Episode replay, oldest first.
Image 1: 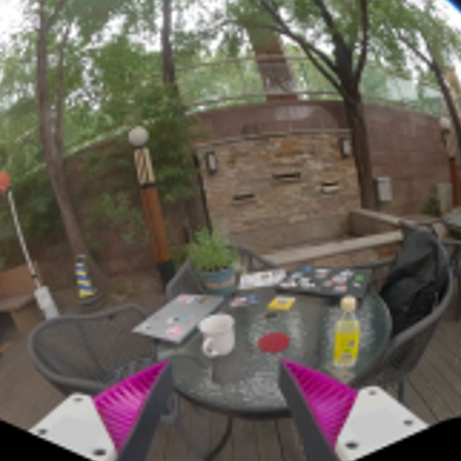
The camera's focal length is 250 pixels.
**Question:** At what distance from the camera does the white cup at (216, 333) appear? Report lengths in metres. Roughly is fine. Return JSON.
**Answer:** {"result_m": 0.6}

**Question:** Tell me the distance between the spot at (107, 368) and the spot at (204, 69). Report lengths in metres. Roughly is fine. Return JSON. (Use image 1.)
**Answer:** {"result_m": 4.2}

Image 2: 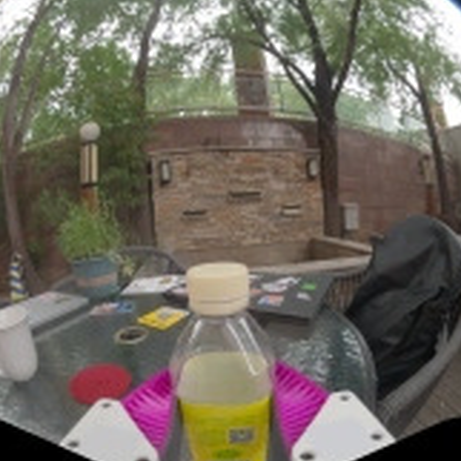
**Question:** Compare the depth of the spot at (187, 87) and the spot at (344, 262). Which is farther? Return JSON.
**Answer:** {"result": "spot at (187, 87)"}

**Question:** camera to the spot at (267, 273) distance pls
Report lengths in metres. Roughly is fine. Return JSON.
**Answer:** {"result_m": 0.7}

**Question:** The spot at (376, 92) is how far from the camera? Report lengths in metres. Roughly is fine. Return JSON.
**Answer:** {"result_m": 3.8}

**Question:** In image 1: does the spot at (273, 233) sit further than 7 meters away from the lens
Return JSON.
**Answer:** {"result": false}

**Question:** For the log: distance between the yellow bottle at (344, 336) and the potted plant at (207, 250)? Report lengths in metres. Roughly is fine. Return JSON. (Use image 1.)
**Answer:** {"result_m": 0.6}

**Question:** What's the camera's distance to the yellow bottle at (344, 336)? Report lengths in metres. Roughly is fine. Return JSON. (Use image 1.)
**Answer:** {"result_m": 0.5}

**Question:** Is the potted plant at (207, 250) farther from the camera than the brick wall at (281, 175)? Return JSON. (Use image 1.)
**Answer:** {"result": false}

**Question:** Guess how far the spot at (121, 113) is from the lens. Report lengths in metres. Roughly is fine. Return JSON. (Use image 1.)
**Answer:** {"result_m": 3.1}

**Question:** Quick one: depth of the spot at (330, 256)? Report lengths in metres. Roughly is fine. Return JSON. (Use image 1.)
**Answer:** {"result_m": 2.1}

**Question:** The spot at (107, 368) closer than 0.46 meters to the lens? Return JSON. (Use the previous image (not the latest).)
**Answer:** {"result": false}

